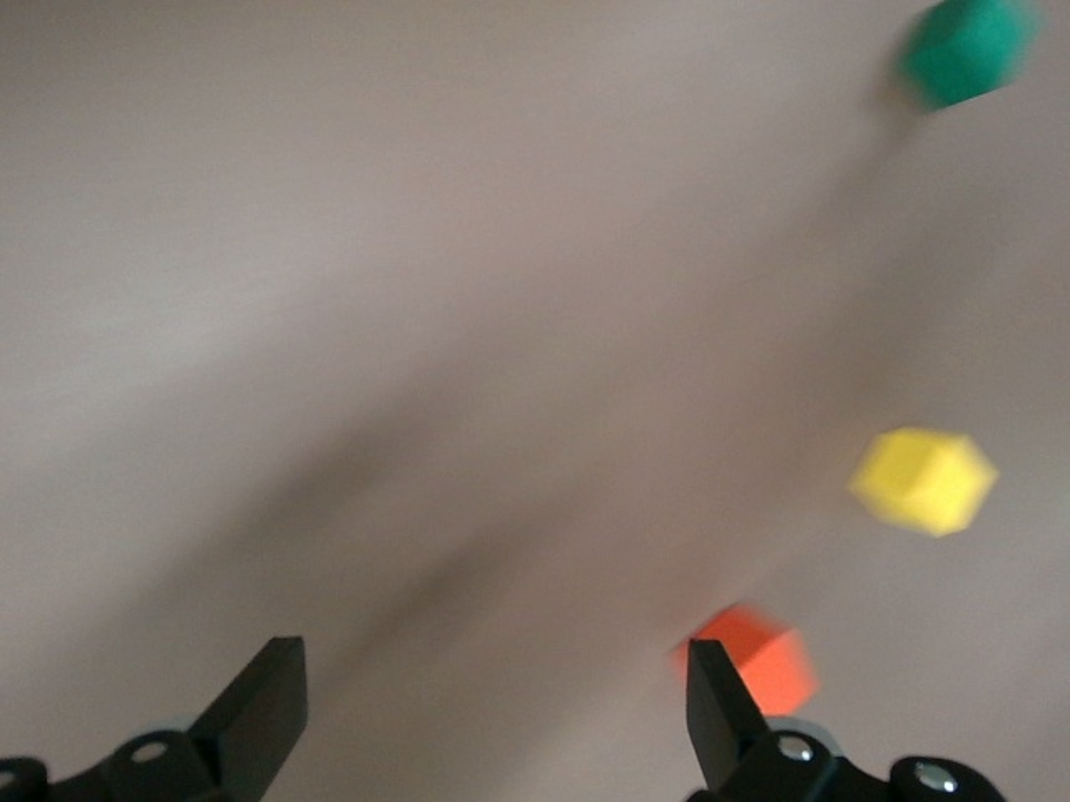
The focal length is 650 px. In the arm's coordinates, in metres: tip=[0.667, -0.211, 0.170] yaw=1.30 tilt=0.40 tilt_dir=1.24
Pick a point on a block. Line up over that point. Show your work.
Block: pixel (923, 480)
Spot straight below the gripper: (383, 496)
Offset right in the image ≈ 0.349 m
Offset up in the image ≈ -0.021 m, after correcting for the viewing angle (in raw pixels, the point is above the landing spot)
Image right, in the arm's axes = (cos(yaw), sin(yaw)) = (cos(1.30), sin(1.30)) = (0.267, 0.964)
Image up, in the arm's axes = (-sin(yaw), cos(yaw)) = (-0.964, 0.267)
Move = offset right × image right + offset up × image up = 0.349 × (0.267, 0.964) + (-0.021) × (-0.964, 0.267) = (0.113, 0.331) m
Goal = tip + move = (0.667, -0.211) + (0.113, 0.331) = (0.780, 0.120) m
Distance to move = √(0.113² + 0.331²) = 0.350 m
Lined up before the move (within 0.02 m)? 0.350 ≥ 0.02, so no
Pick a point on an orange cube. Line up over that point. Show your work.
Orange cube: pixel (766, 650)
Spot straight below the gripper: (383, 496)
Offset right in the image ≈ 0.208 m
Offset up in the image ≈ -0.105 m
Image right, in the arm's axes = (cos(yaw), sin(yaw)) = (cos(1.30), sin(1.30)) = (0.267, 0.964)
Image up, in the arm's axes = (-sin(yaw), cos(yaw)) = (-0.964, 0.267)
Move = offset right × image right + offset up × image up = 0.208 × (0.267, 0.964) + (-0.105) × (-0.964, 0.267) = (0.157, 0.172) m
Goal = tip + move = (0.667, -0.211) + (0.157, 0.172) = (0.824, -0.039) m
Distance to move = √(0.157² + 0.172²) = 0.233 m
Lined up before the move (within 0.02 m)? 0.233 ≥ 0.02, so no
